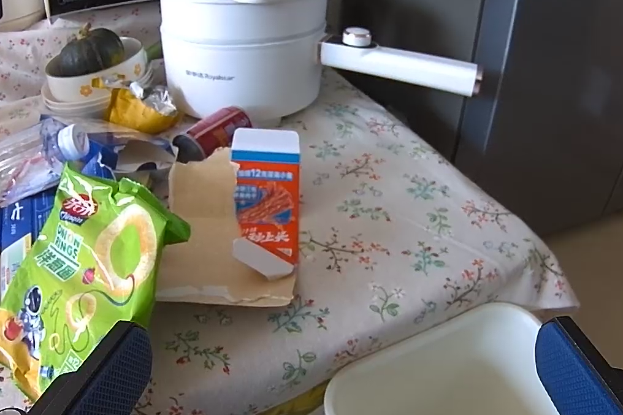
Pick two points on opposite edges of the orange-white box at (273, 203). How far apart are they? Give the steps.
Actual size ≈ 6.3 cm
Edges: (234, 204), (300, 203)
Size in pixels = √((300 − 234)² + (204 − 203)²) = 66 px
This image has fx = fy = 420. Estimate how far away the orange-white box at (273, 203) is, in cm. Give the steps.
Depth = focal length × actual size / size in pixels = 420 × 6.3 / 66 = 40.1 cm
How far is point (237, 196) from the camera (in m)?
0.394
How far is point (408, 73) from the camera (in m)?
0.499
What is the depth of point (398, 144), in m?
0.520
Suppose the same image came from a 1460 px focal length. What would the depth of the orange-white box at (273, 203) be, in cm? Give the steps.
Depth = focal length × actual size / size in pixels = 1460 × 6.3 / 66 = 139.4 cm
